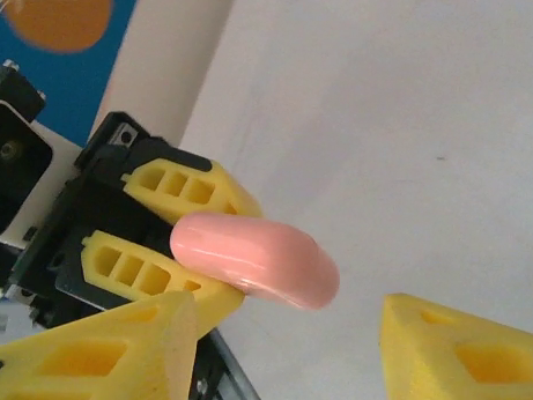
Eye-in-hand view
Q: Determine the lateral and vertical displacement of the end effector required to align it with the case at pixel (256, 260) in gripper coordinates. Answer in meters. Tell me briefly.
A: You'd move 0.010 m to the left and 0.022 m down.
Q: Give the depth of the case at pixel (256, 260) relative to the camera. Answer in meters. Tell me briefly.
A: Approximately 0.141 m.
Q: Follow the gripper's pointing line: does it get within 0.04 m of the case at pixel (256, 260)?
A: Yes.
